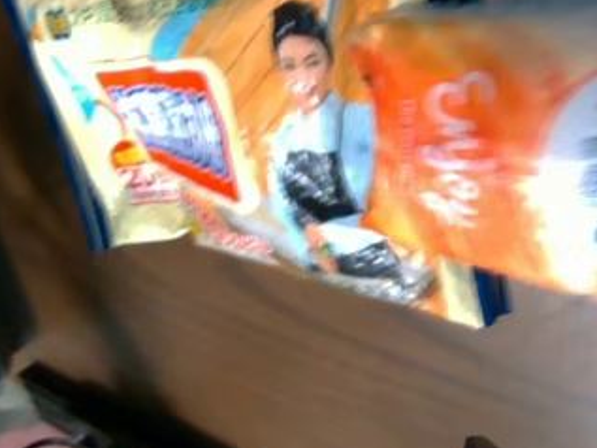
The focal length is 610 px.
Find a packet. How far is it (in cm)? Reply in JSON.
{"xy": [558, 112], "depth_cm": 10.3}
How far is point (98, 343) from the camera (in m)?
0.46
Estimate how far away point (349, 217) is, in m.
0.17
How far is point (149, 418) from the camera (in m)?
0.47
